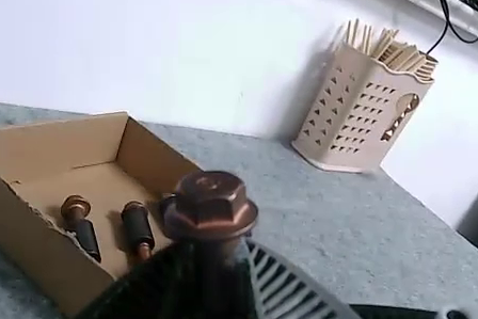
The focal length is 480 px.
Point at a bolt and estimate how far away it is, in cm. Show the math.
Position in the image: (210, 209)
Endpoints: (209, 171), (209, 241)
Apparent size = 241 − 171 = 70 px
Actual size ≈ 1.6 cm
Distance from the camera = focal length × actual size / apparent size = 480 × 1.6 / 70 = 11.0 cm
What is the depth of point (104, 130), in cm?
41.0
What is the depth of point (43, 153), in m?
0.368
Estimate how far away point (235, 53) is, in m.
0.558
